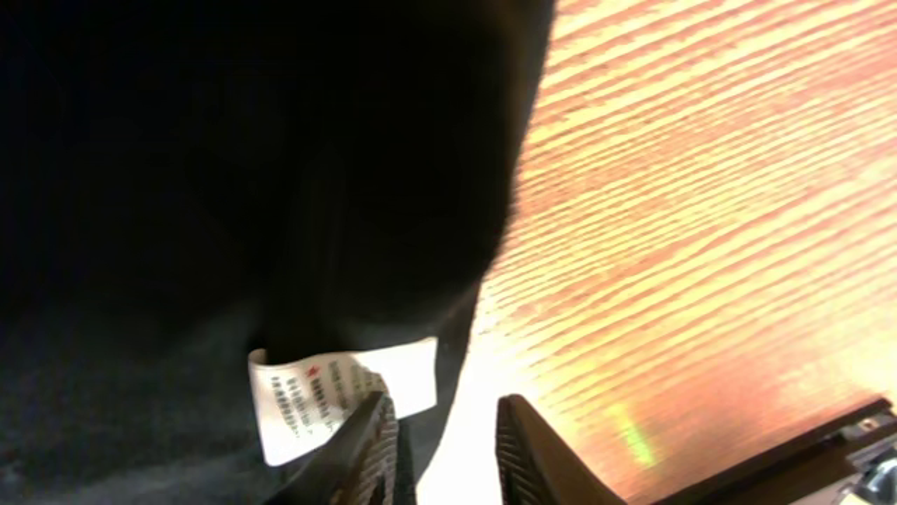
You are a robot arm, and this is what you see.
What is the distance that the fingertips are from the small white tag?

approximately 4.1 centimetres

